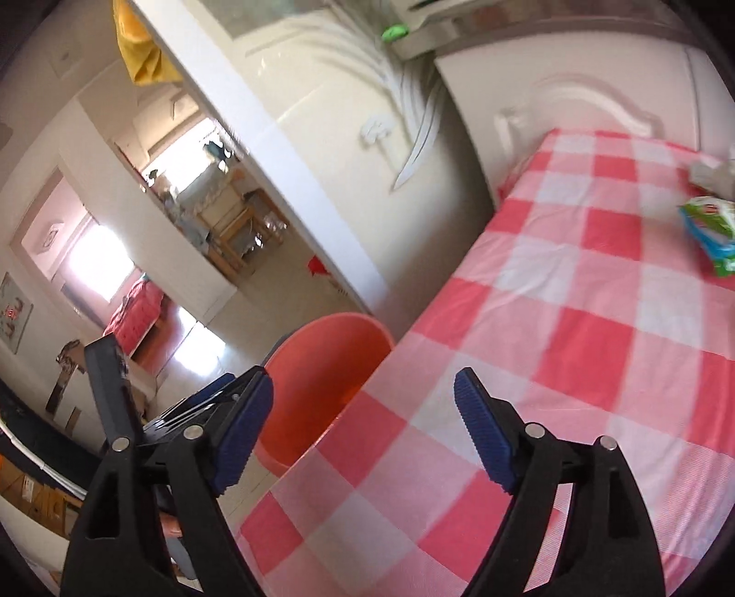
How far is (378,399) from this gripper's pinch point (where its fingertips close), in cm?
6.8

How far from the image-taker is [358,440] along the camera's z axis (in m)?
0.174

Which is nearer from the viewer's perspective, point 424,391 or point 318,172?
point 424,391

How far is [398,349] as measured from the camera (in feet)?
0.681

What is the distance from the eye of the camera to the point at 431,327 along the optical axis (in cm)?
20.4

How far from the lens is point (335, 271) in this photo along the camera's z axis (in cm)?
41.2

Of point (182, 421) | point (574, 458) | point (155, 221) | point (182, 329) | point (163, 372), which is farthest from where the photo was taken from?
point (182, 329)

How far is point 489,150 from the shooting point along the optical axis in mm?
408

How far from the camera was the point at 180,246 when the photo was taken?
1833mm

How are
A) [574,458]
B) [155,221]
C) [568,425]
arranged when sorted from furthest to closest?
1. [155,221]
2. [568,425]
3. [574,458]

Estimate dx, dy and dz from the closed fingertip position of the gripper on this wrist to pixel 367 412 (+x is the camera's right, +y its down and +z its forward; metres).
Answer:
(0.001, 0.042, 0.056)

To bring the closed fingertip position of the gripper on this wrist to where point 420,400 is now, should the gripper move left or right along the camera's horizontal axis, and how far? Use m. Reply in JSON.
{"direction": "right", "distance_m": 0.035}

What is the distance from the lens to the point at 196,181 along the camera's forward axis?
5.494ft

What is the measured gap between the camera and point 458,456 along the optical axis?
134 millimetres

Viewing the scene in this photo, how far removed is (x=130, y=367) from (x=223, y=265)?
125.9cm

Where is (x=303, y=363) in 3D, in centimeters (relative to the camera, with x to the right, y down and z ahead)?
(-9.1, 9.7, 41.5)

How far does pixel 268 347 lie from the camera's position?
4.661 feet

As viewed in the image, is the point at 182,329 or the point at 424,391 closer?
the point at 424,391

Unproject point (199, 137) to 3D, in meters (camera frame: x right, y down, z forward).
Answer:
(-2.887, -2.839, 3.719)

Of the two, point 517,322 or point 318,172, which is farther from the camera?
point 318,172

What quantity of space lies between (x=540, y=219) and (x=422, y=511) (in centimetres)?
24.0

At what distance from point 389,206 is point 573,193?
0.315 meters

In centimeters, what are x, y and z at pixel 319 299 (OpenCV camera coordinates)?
(-23.1, 0.0, 145.1)

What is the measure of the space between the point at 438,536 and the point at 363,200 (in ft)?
1.423

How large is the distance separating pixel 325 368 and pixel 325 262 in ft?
0.554

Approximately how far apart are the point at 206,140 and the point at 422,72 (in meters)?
5.079

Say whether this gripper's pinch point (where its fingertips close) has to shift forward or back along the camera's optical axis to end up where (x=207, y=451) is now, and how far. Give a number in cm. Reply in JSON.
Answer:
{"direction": "back", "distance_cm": 6.6}
